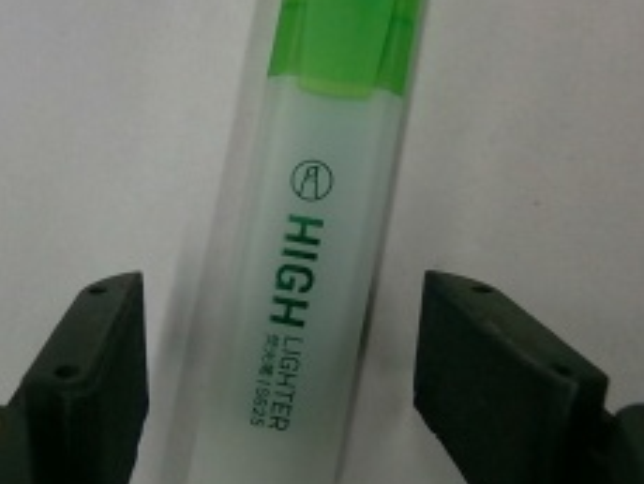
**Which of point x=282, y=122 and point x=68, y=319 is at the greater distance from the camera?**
Point x=282, y=122

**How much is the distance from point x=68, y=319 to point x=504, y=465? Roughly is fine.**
About 59 millimeters

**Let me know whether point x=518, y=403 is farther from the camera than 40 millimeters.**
Yep

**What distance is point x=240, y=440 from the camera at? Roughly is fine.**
About 117 millimeters

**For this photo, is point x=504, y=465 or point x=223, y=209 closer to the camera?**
Point x=504, y=465

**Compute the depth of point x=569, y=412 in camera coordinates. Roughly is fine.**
About 70 millimeters

